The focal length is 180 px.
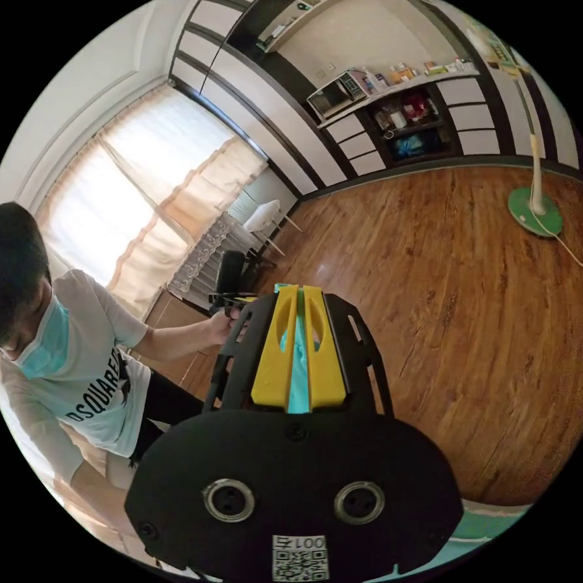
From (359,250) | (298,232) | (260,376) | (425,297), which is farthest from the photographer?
(298,232)

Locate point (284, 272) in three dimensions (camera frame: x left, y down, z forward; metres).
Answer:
(0.075, -0.201, 1.979)

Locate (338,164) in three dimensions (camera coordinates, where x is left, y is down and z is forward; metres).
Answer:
(-0.556, -1.512, 1.839)

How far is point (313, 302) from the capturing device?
0.103 meters

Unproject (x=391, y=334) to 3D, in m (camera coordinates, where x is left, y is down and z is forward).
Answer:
(-0.518, 0.223, 0.848)

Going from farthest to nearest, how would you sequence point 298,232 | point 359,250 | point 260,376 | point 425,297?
point 298,232, point 359,250, point 425,297, point 260,376

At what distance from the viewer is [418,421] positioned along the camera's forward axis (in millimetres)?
543

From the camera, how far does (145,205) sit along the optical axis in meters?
1.558

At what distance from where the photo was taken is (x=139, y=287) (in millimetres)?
1655

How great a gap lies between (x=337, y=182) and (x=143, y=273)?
8.614 feet

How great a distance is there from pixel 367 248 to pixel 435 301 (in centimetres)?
67.5

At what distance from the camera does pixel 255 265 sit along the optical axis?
7.752ft

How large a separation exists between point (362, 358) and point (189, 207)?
2.399m

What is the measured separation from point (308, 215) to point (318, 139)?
3.367ft

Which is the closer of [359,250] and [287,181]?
[359,250]

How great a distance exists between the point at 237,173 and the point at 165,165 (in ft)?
3.153

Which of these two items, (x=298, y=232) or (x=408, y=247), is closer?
(x=408, y=247)

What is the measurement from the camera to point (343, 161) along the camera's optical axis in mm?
1768

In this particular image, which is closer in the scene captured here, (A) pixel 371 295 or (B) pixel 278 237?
(A) pixel 371 295

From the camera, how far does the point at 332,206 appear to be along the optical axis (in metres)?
2.105

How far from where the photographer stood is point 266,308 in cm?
9.7

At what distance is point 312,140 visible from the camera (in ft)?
5.528

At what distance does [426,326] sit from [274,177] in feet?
9.117
